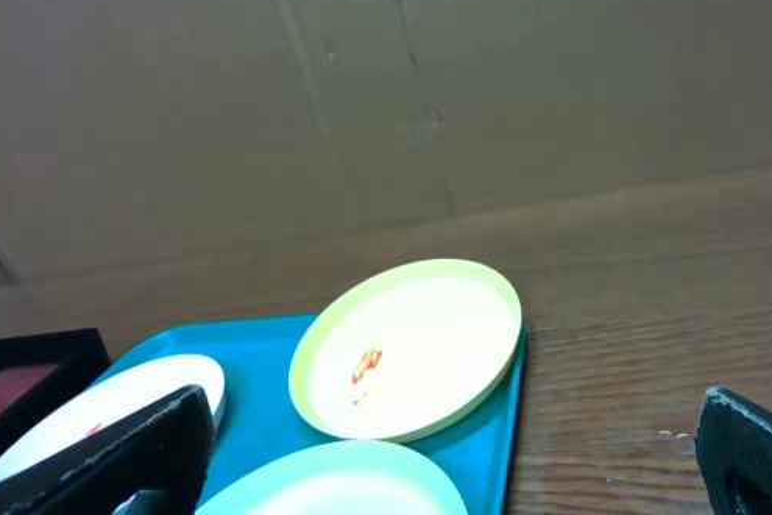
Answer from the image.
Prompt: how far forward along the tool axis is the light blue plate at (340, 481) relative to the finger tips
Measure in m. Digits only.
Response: 0.142

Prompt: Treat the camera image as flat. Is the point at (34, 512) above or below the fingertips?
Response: below

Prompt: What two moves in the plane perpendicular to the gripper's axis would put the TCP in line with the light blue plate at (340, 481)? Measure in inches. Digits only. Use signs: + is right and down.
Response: (-2.7, 7.6)

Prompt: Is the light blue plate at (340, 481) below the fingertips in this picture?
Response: yes

